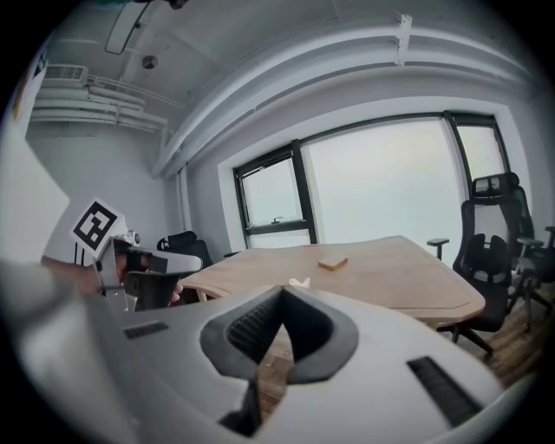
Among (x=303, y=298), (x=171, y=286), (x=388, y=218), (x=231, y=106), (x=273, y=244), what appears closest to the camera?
(x=303, y=298)

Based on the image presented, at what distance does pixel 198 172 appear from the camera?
1.68 m

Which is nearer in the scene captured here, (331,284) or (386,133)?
(331,284)

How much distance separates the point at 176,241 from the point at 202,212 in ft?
1.90

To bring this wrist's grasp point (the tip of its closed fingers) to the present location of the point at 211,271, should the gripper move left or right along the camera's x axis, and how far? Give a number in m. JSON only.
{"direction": "left", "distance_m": 0.479}

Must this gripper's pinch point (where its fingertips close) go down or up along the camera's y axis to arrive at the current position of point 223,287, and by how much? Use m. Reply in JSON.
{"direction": "down", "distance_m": 0.280}

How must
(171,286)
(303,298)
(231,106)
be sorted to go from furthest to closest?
1. (231,106)
2. (171,286)
3. (303,298)

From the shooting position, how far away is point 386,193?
101.0 centimetres

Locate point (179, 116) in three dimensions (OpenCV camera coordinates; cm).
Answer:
(-153.6, -158.4, 137.9)

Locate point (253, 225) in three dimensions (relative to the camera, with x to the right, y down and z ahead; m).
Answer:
(-0.362, 0.062, 1.727)

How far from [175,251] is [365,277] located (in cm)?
167.1

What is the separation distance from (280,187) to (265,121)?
723mm

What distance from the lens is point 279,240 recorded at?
1.57 metres

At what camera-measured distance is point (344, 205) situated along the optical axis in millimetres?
1208

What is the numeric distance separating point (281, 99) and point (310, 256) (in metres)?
1.31

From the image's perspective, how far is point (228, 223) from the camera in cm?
152.0

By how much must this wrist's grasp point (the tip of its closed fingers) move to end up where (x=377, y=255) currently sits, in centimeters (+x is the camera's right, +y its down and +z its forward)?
(51.2, 13.0, 47.3)

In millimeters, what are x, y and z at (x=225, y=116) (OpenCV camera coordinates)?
(-483, -917, 926)

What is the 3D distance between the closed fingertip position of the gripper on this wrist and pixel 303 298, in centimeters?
3.5

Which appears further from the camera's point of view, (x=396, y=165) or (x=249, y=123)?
(x=249, y=123)

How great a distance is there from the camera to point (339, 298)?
0.08 metres

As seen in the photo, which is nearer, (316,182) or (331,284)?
(331,284)

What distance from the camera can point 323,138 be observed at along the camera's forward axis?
1190mm

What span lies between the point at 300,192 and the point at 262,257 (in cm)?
74.1

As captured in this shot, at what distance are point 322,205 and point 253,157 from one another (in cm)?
100.3

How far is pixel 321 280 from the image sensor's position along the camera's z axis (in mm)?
505

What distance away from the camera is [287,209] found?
1500 mm
